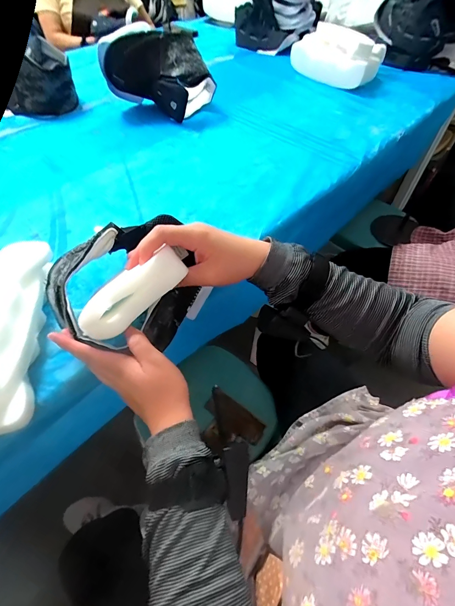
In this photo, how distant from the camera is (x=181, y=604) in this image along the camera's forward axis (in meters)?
0.257

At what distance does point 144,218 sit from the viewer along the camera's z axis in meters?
0.632

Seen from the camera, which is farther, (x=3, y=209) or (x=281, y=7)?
(x=281, y=7)

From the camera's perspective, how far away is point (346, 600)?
0.200 meters

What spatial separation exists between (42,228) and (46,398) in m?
0.351

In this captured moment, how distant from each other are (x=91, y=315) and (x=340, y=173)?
0.672 metres

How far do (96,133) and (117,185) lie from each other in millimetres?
261

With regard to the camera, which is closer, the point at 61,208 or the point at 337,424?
the point at 337,424

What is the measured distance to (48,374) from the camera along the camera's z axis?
1.408ft

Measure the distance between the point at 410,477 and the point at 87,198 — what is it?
69.0cm

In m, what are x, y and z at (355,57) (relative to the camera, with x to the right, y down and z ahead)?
(0.389, -0.745, 0.971)

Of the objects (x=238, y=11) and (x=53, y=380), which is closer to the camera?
(x=53, y=380)

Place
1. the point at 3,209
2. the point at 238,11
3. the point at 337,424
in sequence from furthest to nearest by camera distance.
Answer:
the point at 238,11 > the point at 3,209 > the point at 337,424

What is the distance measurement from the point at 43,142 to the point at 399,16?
1225mm

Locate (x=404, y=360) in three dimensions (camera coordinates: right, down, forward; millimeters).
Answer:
(226, 74, 409)

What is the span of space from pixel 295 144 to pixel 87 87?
65.3cm

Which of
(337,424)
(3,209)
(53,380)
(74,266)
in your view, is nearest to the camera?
(74,266)

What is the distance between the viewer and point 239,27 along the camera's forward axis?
1.168 m

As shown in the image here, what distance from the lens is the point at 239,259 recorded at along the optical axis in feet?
1.173

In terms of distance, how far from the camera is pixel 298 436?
571 mm

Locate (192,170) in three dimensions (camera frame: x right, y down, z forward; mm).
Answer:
(-85, -317, 769)

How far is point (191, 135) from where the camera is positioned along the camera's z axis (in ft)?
2.731

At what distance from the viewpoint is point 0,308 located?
429 mm
